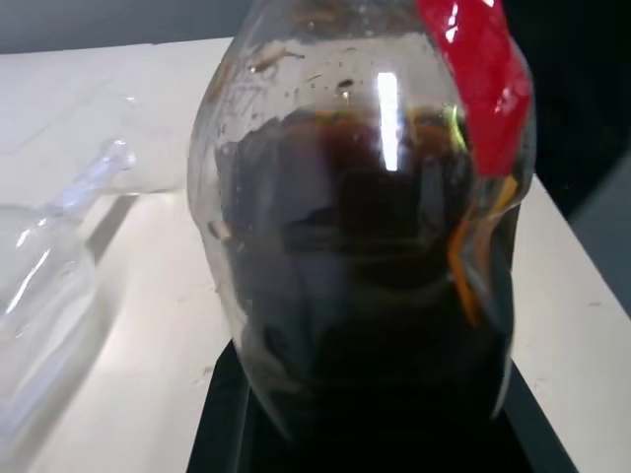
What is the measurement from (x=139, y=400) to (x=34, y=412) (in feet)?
0.15

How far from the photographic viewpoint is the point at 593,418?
14.5 centimetres

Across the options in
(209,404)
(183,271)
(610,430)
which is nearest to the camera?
(209,404)

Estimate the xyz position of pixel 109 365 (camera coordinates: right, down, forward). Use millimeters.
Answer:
(-96, 60, 178)

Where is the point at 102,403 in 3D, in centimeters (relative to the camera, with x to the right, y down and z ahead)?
(-9.2, 7.2, 16.5)

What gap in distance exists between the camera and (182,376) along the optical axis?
0.17 m

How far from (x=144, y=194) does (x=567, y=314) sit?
0.887 ft

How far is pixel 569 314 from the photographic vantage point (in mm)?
179

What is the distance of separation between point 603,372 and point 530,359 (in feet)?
0.09

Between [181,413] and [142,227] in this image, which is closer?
[181,413]

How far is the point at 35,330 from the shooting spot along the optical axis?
0.18 m

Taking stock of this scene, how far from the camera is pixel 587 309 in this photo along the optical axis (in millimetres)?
180

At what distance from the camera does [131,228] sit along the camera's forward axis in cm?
25.5

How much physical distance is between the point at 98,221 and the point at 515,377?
0.887ft

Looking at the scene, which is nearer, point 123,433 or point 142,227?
point 123,433

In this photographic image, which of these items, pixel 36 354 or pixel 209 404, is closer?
pixel 209 404

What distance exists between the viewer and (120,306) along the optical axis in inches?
8.05

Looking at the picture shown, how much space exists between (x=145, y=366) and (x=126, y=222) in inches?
4.69

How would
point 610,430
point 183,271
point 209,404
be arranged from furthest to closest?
point 183,271
point 610,430
point 209,404

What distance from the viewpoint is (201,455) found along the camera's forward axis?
0.187ft

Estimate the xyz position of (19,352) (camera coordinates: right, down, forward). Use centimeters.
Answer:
(-13.7, 5.4, 17.7)

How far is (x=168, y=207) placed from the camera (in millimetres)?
267

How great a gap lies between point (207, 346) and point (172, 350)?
0.056ft
